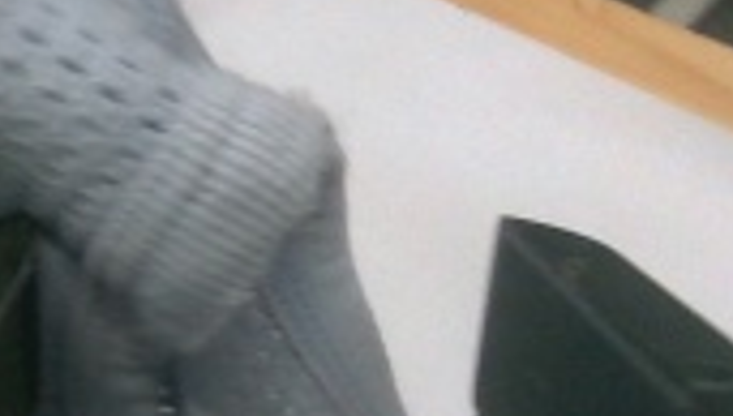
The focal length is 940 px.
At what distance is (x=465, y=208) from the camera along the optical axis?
0.369 metres

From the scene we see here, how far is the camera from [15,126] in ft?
0.261

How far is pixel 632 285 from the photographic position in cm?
9.0

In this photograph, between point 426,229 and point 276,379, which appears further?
point 426,229

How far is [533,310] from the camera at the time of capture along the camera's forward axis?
0.093 metres

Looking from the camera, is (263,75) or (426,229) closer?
(426,229)

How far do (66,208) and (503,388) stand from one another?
4.7 centimetres

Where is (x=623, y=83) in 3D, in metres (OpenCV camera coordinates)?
(0.110, -0.054, 0.445)

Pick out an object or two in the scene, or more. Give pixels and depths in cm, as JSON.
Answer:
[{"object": "garment", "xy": [122, 156], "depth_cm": 8.4}]

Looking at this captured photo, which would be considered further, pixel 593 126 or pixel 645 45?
pixel 645 45

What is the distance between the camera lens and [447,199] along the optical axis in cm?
37.1

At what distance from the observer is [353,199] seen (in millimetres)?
361

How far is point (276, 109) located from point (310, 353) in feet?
0.081

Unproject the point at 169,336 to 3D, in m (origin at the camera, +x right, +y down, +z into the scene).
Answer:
(-0.019, 0.012, 0.087)

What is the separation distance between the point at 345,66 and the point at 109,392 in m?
0.338

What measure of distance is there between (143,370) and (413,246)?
0.263m

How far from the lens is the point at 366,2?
45.7 cm

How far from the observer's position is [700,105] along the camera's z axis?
1.572 ft
